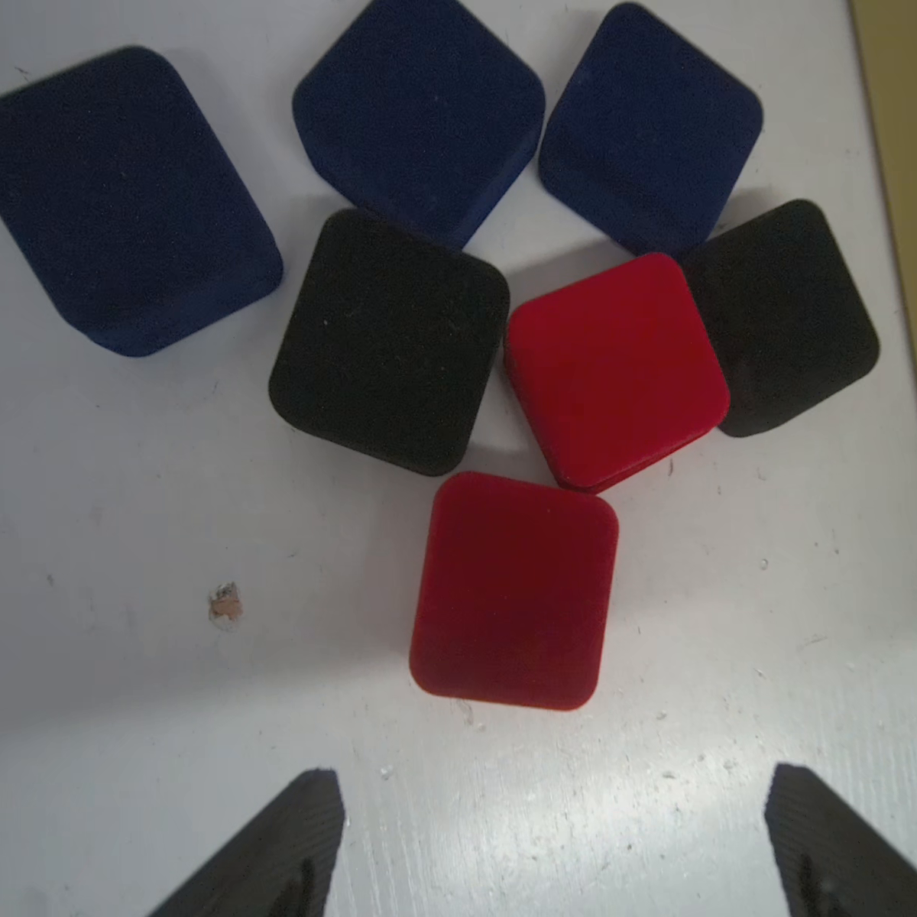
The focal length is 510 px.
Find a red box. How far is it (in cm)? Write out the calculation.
Location: (616, 377)
Edge pixels: (524, 413), (707, 337)
Apparent span = √((707 - 524)² + (413 - 337)²) = 198 px
Real span ≈ 6.3 cm
Distance from the camera = focal length × real span / apparent span = 510 × 6.3 / 198 = 16.2 cm
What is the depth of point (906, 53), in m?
0.177
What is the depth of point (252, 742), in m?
0.153
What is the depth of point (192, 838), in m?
0.150
